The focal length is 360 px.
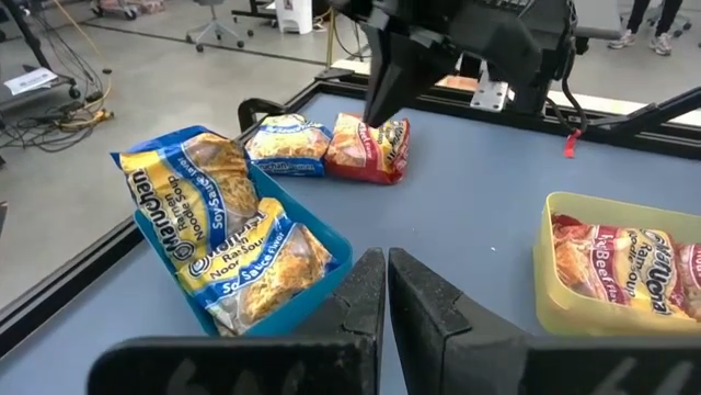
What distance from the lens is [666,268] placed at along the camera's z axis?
280 millimetres

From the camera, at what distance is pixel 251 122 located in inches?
23.05

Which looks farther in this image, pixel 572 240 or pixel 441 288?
pixel 572 240

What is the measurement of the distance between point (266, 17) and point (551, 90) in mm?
4282

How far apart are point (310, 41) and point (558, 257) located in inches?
150.45

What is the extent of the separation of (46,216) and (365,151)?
1.971 m

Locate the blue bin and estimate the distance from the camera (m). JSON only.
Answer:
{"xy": [328, 258], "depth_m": 0.314}

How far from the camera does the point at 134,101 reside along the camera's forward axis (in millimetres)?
2664

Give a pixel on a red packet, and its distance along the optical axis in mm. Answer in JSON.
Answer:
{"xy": [372, 148], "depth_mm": 452}

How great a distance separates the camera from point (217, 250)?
0.323 meters

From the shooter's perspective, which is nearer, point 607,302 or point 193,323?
point 607,302

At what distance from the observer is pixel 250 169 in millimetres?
365

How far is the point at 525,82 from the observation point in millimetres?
228

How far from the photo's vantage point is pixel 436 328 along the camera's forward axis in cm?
6.2

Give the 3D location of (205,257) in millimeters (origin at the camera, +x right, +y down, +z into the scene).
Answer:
(-133, 51, 318)

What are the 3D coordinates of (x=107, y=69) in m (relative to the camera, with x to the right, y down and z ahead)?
(-2.161, -1.150, 3.086)

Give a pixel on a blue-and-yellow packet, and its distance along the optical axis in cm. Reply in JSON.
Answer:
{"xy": [287, 147], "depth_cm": 44.8}

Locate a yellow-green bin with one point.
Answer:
(559, 237)

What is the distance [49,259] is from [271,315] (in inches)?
69.88

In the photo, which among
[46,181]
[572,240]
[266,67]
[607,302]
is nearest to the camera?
[607,302]

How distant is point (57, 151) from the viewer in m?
2.146
